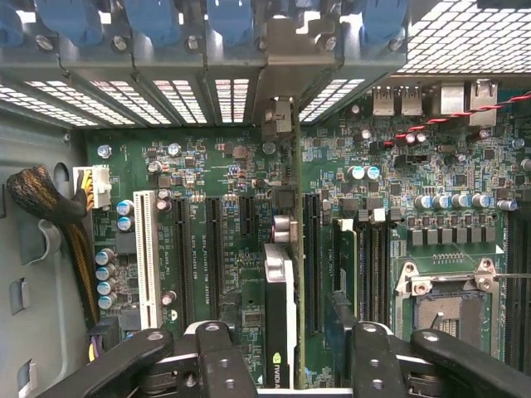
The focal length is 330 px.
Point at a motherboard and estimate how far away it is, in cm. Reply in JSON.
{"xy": [402, 215], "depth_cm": 21.7}
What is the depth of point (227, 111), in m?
0.159
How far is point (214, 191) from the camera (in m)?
0.205
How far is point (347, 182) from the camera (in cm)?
21.2
